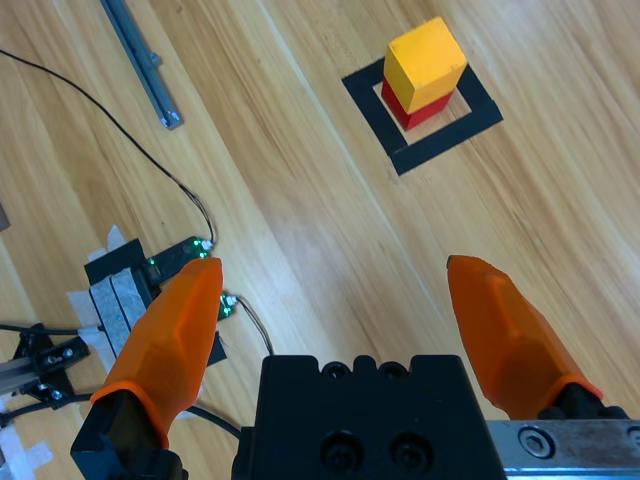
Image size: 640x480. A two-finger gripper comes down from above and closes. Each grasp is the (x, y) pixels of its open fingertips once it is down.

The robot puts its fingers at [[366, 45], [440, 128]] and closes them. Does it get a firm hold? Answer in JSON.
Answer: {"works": true}

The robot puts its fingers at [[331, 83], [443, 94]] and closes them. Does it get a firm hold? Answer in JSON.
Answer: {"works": false, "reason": "finger_hits_object"}

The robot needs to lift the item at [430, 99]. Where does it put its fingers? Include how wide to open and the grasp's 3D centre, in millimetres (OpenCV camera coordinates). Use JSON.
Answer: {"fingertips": [[388, 30], [450, 123]], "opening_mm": 86, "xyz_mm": [74, -129, 292]}

